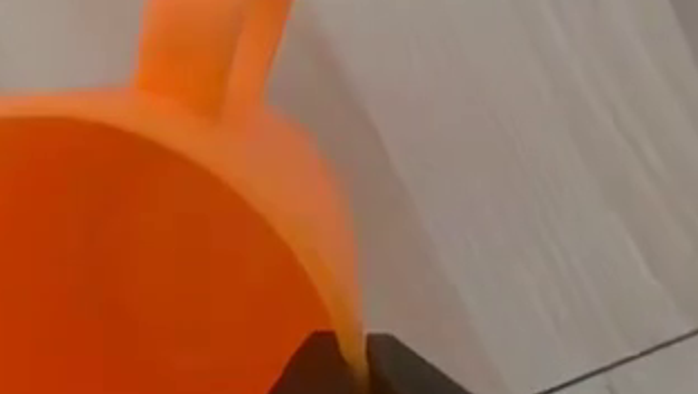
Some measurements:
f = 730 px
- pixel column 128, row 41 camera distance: 20.8 cm
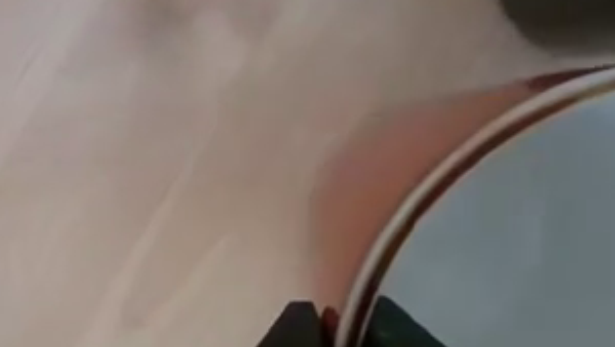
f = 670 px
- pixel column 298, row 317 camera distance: 9.6 cm
